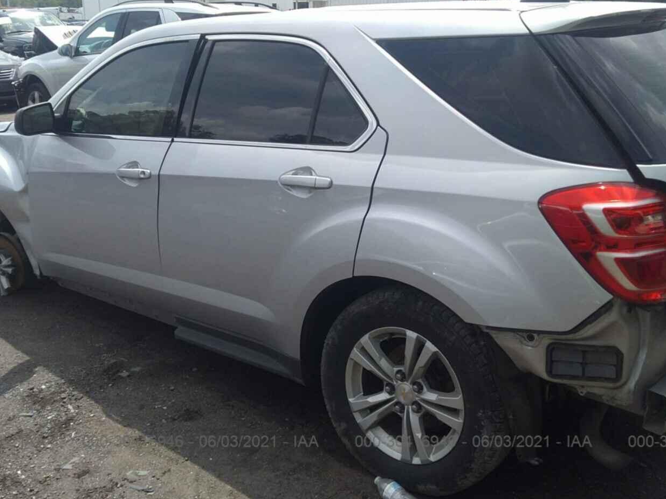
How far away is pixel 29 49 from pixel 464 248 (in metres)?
20.4

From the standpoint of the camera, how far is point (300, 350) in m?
3.39

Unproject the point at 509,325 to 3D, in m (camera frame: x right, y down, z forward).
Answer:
(0.60, 0.26, 2.63)

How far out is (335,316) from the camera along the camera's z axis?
3.33 meters

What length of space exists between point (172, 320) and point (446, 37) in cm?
203

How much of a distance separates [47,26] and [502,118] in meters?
17.8

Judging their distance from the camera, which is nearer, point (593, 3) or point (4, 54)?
point (593, 3)

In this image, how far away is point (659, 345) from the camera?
104 inches

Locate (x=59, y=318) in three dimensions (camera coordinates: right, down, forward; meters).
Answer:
(-1.76, 0.45, 5.05)

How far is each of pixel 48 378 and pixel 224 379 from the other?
0.95 m

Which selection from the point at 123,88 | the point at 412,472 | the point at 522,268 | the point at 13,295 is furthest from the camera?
the point at 13,295

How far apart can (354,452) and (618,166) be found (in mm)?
1582

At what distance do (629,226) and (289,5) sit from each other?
3249cm

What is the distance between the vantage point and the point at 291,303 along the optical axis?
10.9 feet

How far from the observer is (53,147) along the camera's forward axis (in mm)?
4462

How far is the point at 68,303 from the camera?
17.4 feet

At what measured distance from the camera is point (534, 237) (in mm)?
2574

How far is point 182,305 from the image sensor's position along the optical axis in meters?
3.88

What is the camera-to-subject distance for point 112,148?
13.5ft

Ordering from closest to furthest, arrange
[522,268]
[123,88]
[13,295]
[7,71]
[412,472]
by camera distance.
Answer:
1. [522,268]
2. [412,472]
3. [123,88]
4. [13,295]
5. [7,71]

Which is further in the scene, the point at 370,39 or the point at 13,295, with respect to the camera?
the point at 13,295

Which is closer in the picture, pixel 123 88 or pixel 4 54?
pixel 123 88

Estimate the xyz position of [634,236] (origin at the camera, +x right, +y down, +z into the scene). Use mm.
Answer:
(956, -40, 2462)
